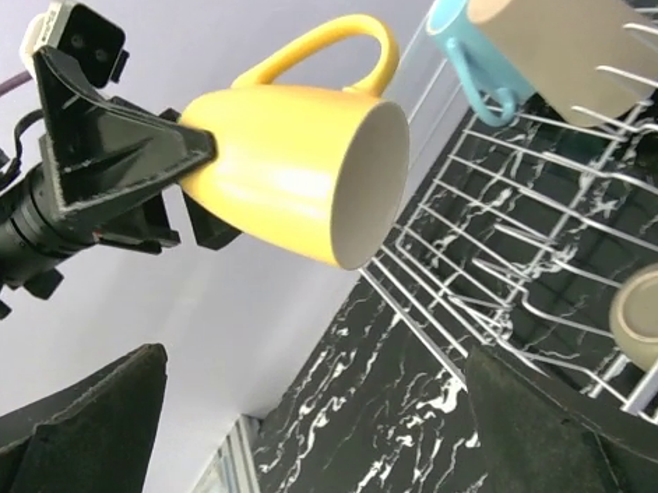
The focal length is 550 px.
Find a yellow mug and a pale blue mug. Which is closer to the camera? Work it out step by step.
Yellow mug: pixel (305, 175), depth ~ 22.8 cm
Pale blue mug: pixel (485, 70), depth ~ 48.4 cm
Compare the depths: 22.8 < 48.4
Answer: yellow mug
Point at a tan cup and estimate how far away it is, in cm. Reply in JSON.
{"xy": [556, 24], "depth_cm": 35.9}
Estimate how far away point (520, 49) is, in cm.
37.9
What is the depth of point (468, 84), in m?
0.48
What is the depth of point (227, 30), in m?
0.58
